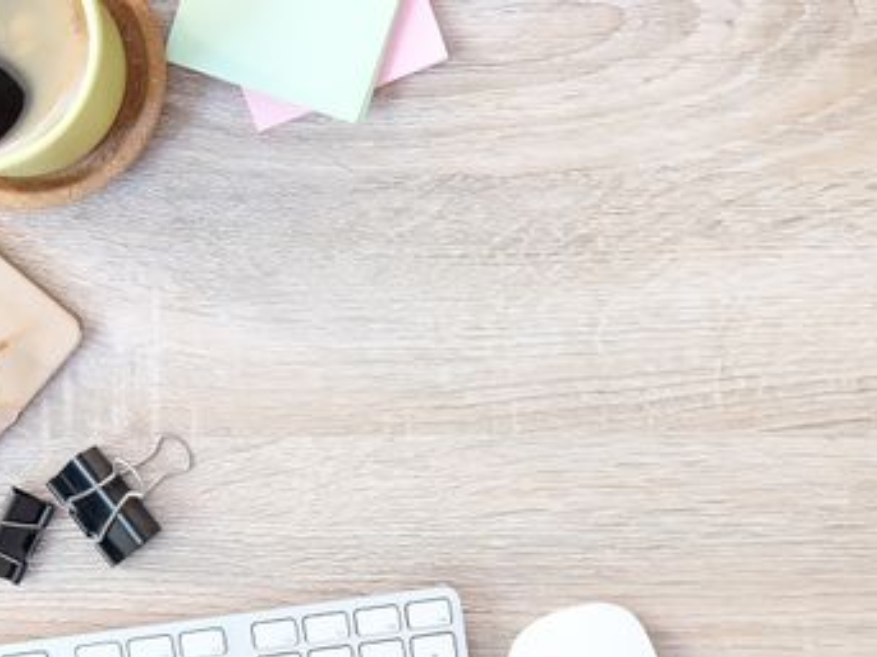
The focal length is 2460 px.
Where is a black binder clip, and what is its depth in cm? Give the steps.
Pixel: (113, 497)
Edge pixels: (75, 520), (190, 448)
Apparent size = sqrt((190 - 75)^2 + (520 - 448)^2) = 136 px
Actual size: about 4.9 cm
Depth = focal length * actual size / apparent size = 2460 * 4.9 / 136 = 88.6 cm
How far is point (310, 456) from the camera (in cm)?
90.8
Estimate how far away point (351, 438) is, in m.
0.908
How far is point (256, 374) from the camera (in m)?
0.907
